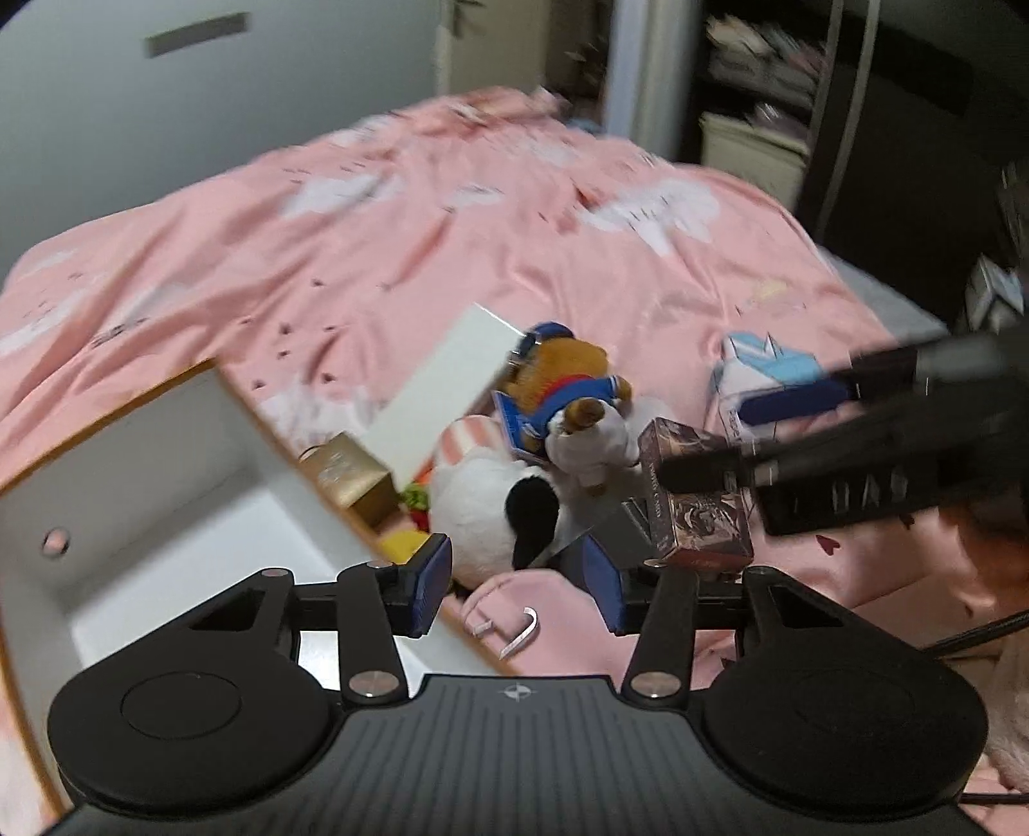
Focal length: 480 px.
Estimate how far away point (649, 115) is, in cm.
182.4
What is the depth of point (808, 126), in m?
1.36
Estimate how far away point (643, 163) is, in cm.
56.9
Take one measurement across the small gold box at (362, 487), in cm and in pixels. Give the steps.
True size ≈ 7.2 cm
Edges: (322, 445), (390, 516)
Size in pixels = √((390 − 322)² + (516 − 445)²) = 98 px
